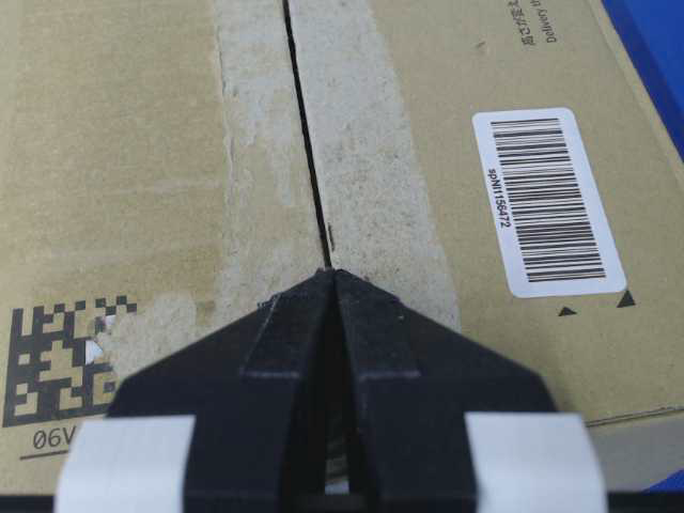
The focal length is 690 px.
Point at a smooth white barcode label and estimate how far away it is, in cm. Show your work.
Position in the image: (548, 199)
Opposite edges: (494, 214), (597, 191)
Apparent span = sqrt((597 - 494)^2 + (214 - 191)^2) = 106 px
True span: about 2.9 cm
Distance = focal length * true span / apparent span = 690 * 2.9 / 106 = 18.9 cm
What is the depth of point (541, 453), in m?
0.08
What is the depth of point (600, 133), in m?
0.19
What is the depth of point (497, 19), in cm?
21.7
